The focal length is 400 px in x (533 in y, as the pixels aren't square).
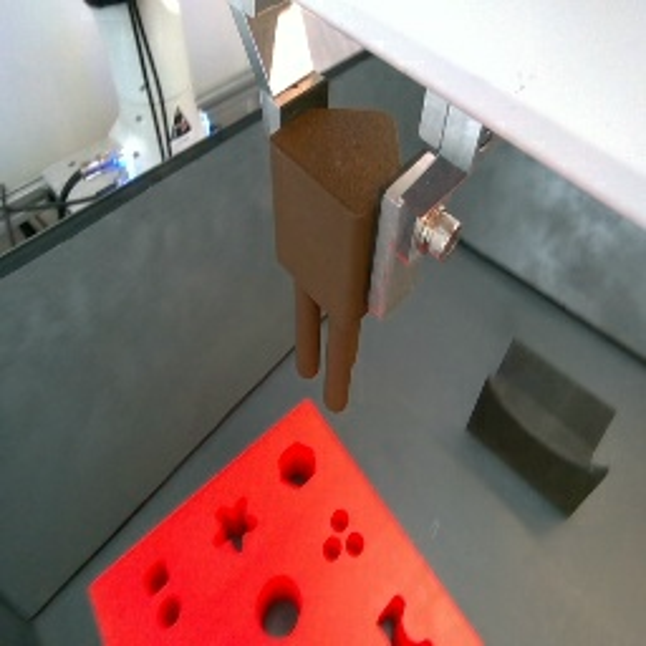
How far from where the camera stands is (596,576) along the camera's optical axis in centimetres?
37.9

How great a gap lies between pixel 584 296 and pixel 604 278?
0.029m

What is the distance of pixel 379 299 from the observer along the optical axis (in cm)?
12.1

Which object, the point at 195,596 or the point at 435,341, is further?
the point at 435,341

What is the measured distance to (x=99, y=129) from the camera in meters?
0.830

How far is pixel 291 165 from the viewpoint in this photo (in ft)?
0.401

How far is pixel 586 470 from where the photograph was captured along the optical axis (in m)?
0.367

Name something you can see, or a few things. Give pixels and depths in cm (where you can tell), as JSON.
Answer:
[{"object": "dark fixture", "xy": [543, 425]}, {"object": "red board", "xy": [266, 569], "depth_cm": 33.4}]

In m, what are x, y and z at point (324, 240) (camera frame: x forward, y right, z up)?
(0.120, 0.003, 0.019)

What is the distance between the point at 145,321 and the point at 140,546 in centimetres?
16.7

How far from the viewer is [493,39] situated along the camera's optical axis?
68 millimetres

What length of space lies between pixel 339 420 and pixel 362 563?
5.85 inches

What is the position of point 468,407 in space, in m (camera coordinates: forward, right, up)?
(0.478, 0.185, -0.074)

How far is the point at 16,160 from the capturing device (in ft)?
2.425

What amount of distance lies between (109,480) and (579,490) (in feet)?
1.523

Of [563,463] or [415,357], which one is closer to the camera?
[563,463]

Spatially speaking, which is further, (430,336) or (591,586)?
(430,336)

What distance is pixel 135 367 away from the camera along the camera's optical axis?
0.408 m
